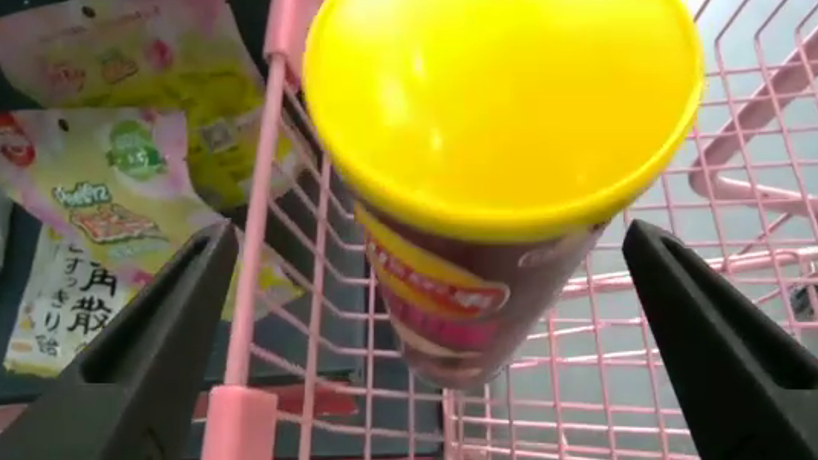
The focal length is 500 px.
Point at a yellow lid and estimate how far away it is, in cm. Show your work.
Pixel: (504, 91)
Edges: (310, 110), (694, 110)
Apparent size = 694 - 310 = 384 px
Real size: about 6.1 cm
Distance = focal length * real size / apparent size = 500 * 6.1 / 384 = 7.9 cm
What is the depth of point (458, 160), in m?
0.078
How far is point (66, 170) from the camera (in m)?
0.303
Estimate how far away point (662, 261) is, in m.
0.103
